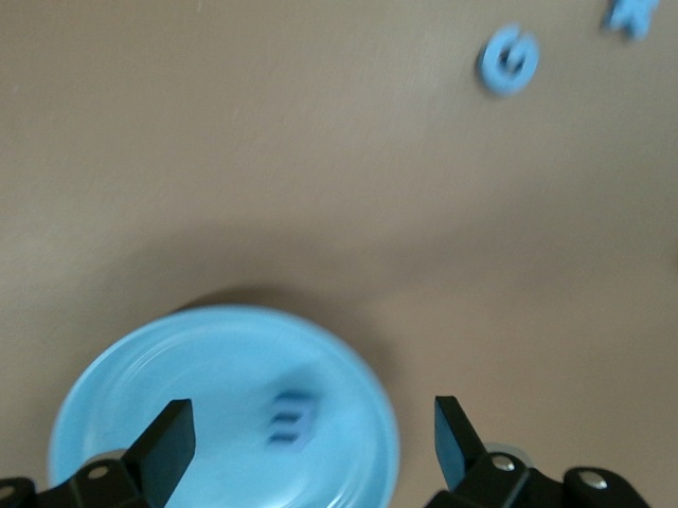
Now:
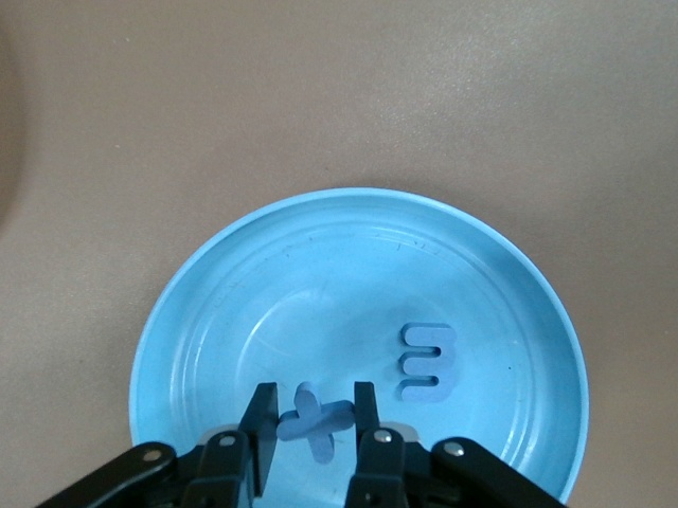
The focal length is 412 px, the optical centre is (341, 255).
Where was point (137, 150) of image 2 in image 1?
[67, 248]
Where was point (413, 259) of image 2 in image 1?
[284, 352]
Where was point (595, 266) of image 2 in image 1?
[421, 360]
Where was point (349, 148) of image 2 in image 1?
[243, 263]
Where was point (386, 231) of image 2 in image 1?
[264, 332]
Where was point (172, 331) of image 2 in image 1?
[89, 398]
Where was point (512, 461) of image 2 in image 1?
[344, 497]
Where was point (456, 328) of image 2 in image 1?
[313, 401]
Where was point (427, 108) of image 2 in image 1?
[305, 238]
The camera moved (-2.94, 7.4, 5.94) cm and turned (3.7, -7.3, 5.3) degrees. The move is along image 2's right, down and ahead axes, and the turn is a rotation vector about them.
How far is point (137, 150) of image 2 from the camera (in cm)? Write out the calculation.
Same point in image 1: (67, 248)
Lens distortion: small
With the camera's turn undone = (67, 248) rotated by (-3.7, 7.3, -5.3) degrees = (138, 295)
Parallax in y = 295 − 150 = 145 px
Pixels from centre = 295 − 255 = 40 px
Depth = (focal length × move down − pixels from centre × move ahead) / parallax = (412 × 7.4 − 40 × 5.94) / 145 = (3048.8 − 237.6) / 145 = 2811.2 / 145 = 19.4 cm
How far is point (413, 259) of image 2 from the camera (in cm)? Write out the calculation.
Same point in image 1: (284, 352)
Lens distortion: small
With the camera's turn undone = (284, 352) rotated by (-3.7, 7.3, -5.3) degrees = (347, 382)
Parallax in y = 382 − 259 = 123 px
Pixels from centre = 382 − 255 = 127 px
Depth = (focal length × move down − pixels from centre × move ahead) / parallax = (412 × 7.4 − 127 × 5.94) / 123 = (3048.8 − 754.38) / 123 = 2294.42 / 123 = 18.7 cm
